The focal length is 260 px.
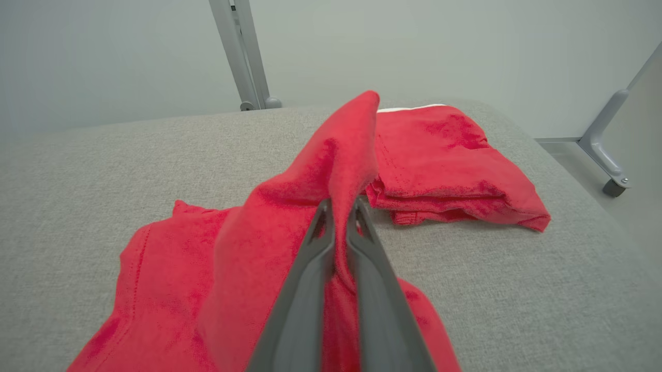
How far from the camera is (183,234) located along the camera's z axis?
0.578ft

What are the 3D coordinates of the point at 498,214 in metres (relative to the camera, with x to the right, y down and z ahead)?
(0.133, 0.023, 0.198)

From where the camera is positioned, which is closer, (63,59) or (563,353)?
(563,353)

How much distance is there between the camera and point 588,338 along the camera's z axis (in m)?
0.159

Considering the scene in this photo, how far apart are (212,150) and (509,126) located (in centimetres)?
39.1

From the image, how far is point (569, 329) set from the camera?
0.163 metres

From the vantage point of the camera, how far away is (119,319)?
0.507ft

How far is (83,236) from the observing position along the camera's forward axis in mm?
215

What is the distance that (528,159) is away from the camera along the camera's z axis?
0.291 meters

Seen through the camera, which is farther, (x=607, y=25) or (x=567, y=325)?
(x=607, y=25)

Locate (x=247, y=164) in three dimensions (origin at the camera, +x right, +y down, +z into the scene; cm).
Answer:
(-8.9, -2.3, 27.5)

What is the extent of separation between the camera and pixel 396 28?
1.814ft

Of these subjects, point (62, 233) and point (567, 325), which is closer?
point (567, 325)

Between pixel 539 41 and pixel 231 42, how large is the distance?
0.712 meters

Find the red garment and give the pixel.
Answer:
(289,206)

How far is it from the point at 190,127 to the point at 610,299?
18.30 inches

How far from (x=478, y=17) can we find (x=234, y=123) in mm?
570

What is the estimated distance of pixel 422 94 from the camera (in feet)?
2.179
